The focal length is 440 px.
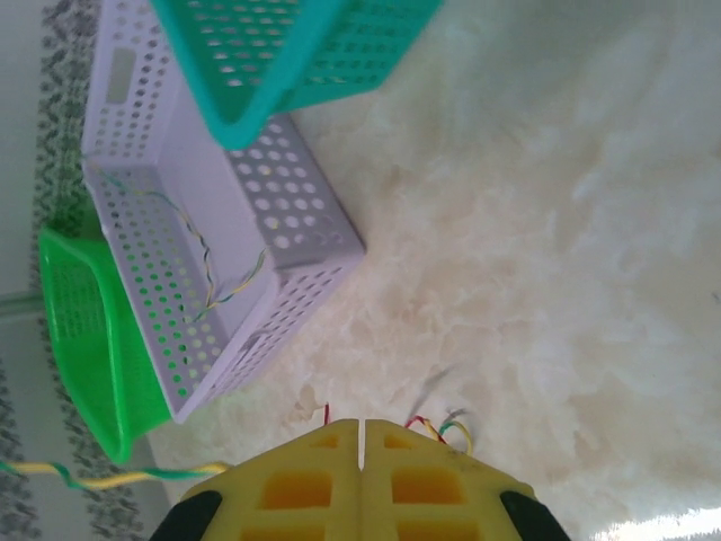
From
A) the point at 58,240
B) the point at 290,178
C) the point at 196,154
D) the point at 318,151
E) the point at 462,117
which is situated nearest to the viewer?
the point at 462,117

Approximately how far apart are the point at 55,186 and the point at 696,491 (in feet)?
2.586

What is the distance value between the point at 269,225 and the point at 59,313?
670 millimetres

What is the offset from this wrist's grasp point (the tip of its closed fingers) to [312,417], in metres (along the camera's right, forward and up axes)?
(-0.043, 0.299, -0.091)

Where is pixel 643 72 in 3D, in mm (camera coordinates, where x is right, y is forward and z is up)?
(117, 181, 84)

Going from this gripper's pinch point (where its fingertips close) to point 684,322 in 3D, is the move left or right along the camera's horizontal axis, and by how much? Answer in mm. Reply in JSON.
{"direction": "right", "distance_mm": 135}

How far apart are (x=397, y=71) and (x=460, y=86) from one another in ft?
0.157

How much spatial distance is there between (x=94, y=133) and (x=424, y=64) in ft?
1.318

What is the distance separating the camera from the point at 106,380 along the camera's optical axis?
718 millimetres

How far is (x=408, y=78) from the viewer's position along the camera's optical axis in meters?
0.266

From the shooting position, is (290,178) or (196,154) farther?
(196,154)

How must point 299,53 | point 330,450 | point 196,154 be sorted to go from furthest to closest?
point 196,154 → point 299,53 → point 330,450

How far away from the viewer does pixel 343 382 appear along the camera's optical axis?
35.3 cm

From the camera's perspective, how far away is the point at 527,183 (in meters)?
0.223

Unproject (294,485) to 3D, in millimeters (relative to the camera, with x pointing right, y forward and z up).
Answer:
(-11, 72, -34)

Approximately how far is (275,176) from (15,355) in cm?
77.8

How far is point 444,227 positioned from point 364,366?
0.128 meters

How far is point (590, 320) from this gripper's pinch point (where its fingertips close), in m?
0.161

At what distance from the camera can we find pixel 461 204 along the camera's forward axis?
252 millimetres

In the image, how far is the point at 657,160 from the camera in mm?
182

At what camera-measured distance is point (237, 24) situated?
26.6 cm

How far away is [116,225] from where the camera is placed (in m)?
0.486

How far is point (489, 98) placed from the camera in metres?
0.231

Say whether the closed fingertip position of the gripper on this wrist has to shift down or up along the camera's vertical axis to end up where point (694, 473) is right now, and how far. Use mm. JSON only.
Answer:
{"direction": "down", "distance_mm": 50}

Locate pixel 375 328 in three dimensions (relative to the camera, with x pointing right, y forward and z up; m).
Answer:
(0.011, 0.317, -0.038)

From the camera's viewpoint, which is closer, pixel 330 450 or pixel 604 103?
pixel 330 450

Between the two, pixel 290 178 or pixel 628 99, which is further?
pixel 290 178
